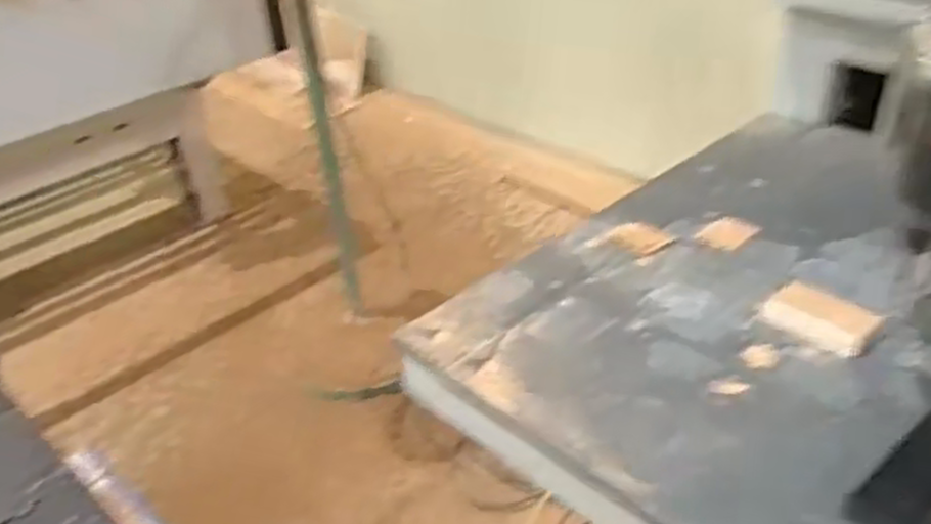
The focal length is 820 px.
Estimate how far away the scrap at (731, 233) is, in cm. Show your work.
Edge pixels: (693, 237), (760, 229)
Real size: about 5.9 cm
Size in pixels = sqrt((760 - 693)^2 + (237 - 229)^2) = 67 px
Distance = focal length * real size / size in pixels = 820 * 5.9 / 67 = 72.2 cm
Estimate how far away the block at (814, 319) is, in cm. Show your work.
Edge pixels: (769, 296), (870, 342)
Real size: about 7.9 cm
Size in pixels = sqrt((870 - 769)^2 + (342 - 296)^2) = 111 px
Distance = focal length * real size / size in pixels = 820 * 7.9 / 111 = 58.4 cm
